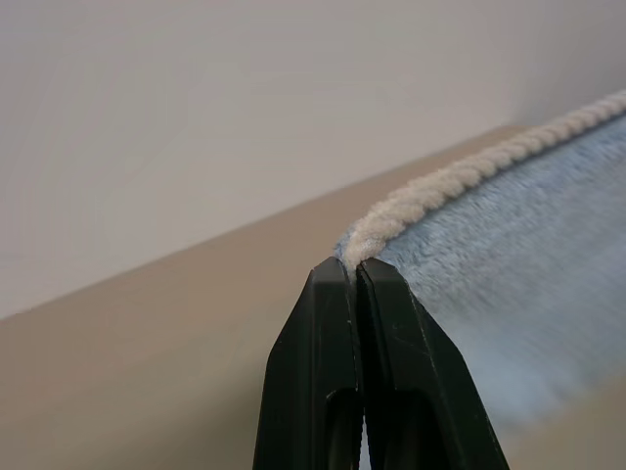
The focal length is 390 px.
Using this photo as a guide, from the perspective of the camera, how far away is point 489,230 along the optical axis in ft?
0.357

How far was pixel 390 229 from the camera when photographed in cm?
9.7

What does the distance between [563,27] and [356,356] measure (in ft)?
3.367

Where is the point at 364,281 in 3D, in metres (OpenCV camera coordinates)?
(0.011, 0.009, 0.082)

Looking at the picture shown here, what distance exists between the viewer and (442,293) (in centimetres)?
11.0

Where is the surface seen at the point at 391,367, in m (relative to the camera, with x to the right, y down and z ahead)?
(0.012, 0.021, 0.062)

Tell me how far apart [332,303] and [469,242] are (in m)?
0.054

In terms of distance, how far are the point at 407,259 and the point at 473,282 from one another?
27 millimetres

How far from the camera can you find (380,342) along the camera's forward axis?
66 millimetres

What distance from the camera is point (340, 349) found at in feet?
0.208

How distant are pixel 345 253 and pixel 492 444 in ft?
0.160

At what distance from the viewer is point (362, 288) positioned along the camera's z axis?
8.2 cm

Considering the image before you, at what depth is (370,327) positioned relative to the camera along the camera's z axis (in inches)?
2.82

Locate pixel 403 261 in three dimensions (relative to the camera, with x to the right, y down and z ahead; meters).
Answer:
(0.023, 0.007, 0.100)

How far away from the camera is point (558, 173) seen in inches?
4.32

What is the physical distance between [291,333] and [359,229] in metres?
0.037

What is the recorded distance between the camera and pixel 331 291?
7.5cm
